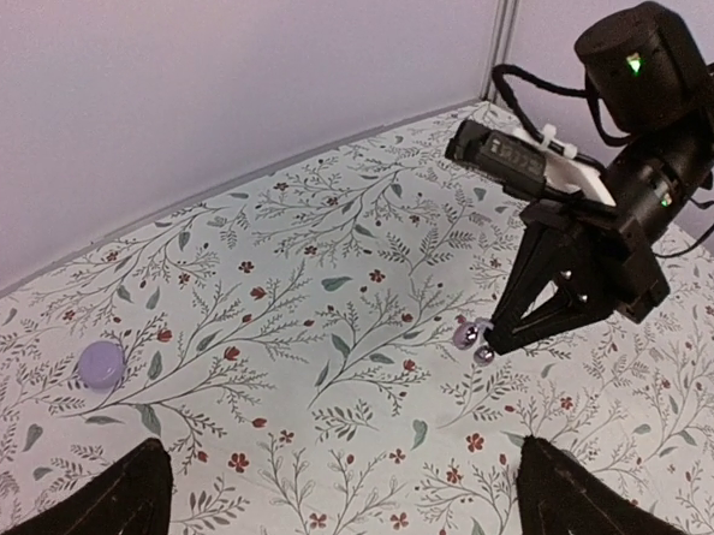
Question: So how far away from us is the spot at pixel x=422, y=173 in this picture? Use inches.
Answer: about 22.5 inches

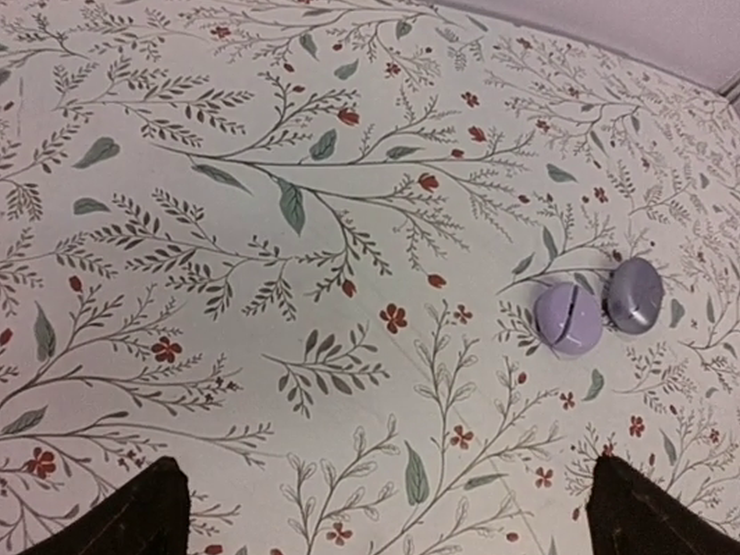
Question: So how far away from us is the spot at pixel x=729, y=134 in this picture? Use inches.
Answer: about 22.0 inches

